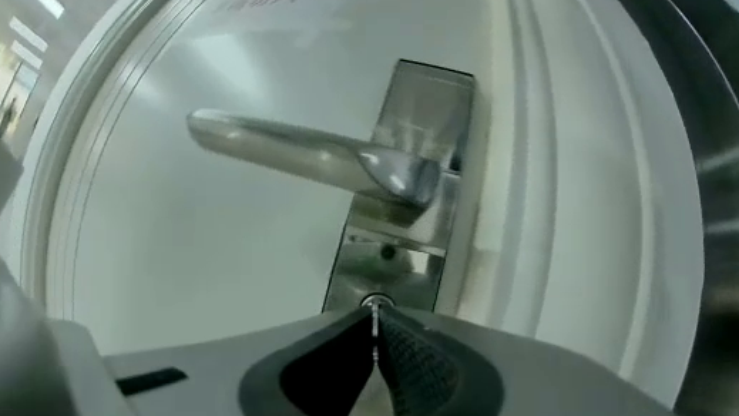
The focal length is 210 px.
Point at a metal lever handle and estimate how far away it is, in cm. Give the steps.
Position in the image: (388, 174)
Edge pixels: (305, 177), (317, 132)
Size in the image = √((317 − 305)² + (177 − 132)²) = 47 px
Real size ≈ 2.0 cm
Distance from the camera = focal length × real size / size in the image = 210 × 2.0 / 47 = 8.9 cm
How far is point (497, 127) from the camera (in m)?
0.136
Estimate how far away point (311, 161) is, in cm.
8.6
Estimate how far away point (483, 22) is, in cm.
18.6
